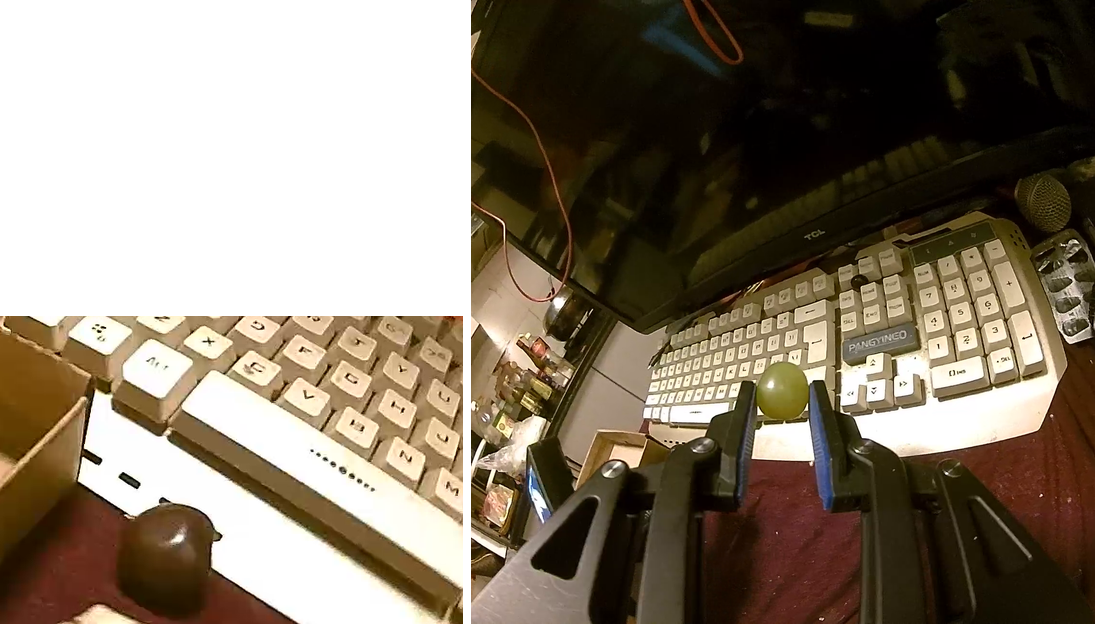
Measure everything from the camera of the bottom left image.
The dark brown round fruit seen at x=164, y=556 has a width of 2.4 centimeters.
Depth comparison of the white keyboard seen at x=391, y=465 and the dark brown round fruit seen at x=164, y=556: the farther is the white keyboard.
